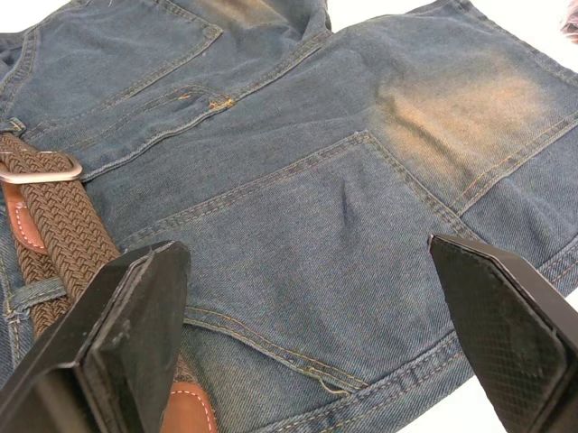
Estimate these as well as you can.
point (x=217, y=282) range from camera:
0.20 metres
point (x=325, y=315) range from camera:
0.20 metres
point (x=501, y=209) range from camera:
0.23 metres
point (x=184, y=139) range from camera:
0.27 metres
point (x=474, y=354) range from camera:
0.08 metres
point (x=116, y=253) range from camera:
0.19 metres
